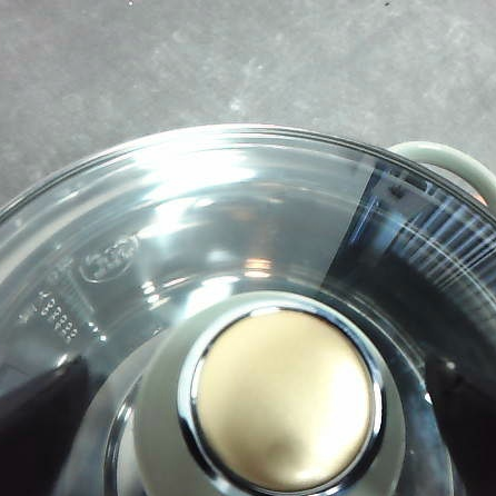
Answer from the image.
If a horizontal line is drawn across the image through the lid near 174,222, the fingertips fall below it.
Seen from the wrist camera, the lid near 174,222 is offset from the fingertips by 4 centimetres left.
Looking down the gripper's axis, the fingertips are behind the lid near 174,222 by 10 centimetres.
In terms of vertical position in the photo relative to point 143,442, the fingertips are further up.
